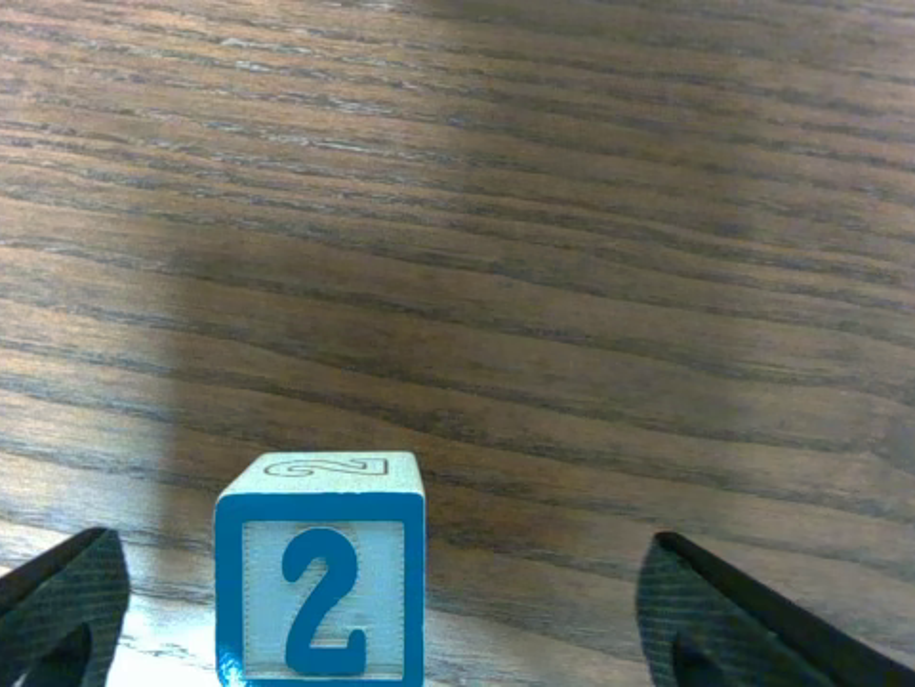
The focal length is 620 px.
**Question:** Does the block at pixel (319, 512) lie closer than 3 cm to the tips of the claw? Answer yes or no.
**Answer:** yes

